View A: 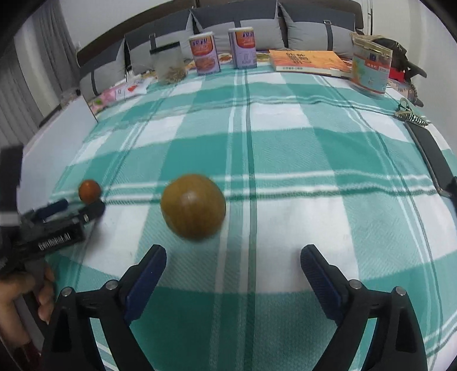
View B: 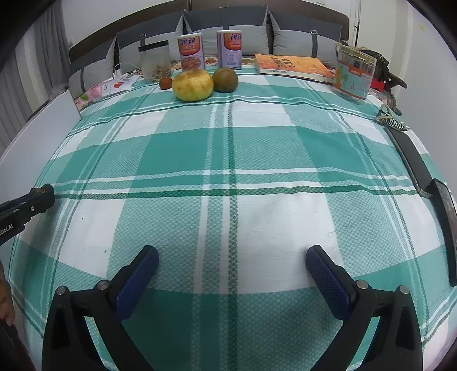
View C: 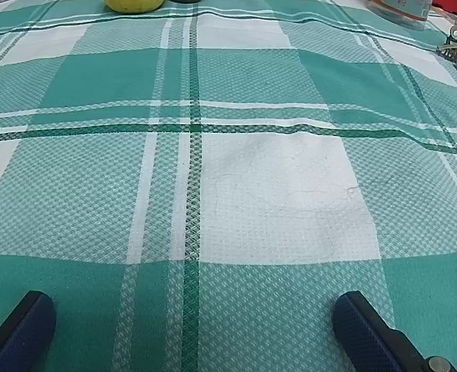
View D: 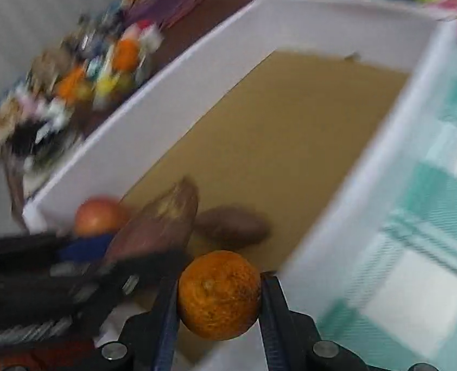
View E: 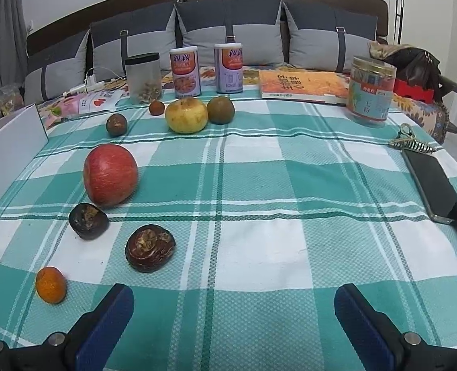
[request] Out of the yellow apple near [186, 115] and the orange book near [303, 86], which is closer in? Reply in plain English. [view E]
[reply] For the yellow apple near [186, 115] versus the orange book near [303, 86], closer to the camera is the yellow apple.
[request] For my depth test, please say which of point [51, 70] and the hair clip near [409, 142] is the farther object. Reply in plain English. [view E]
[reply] Between point [51, 70] and the hair clip near [409, 142], the one lying at greater depth is point [51, 70].
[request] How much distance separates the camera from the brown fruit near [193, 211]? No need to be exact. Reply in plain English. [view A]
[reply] As far as I can tell, the brown fruit near [193, 211] is 11 centimeters from the camera.
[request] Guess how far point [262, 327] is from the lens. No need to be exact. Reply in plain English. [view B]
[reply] Relative to the camera, point [262, 327] sits at a depth of 8 centimeters.
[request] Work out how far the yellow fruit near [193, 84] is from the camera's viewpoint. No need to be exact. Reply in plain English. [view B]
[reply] The yellow fruit near [193, 84] lies at roughly 22 centimeters from the camera.
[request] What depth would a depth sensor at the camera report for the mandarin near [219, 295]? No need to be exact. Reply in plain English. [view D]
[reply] The camera sees the mandarin near [219, 295] at a depth of 10 centimeters.
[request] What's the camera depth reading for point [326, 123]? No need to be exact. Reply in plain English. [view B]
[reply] Point [326, 123] appears at a camera distance of 21 centimeters.
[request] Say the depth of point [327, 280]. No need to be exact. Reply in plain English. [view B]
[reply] Point [327, 280] appears at a camera distance of 8 centimeters.
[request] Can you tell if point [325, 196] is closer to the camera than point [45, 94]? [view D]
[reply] yep
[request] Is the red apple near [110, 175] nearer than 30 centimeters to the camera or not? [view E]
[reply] yep
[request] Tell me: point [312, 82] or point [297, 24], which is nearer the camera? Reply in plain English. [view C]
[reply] Comparing point [312, 82] and point [297, 24], the smaller distance from the camera belongs to point [312, 82].
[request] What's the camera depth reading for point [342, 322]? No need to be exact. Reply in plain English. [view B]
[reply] Point [342, 322] has a depth from the camera of 8 centimeters.
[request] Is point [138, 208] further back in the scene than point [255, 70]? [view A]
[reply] nope
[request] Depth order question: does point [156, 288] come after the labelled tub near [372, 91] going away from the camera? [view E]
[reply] nope
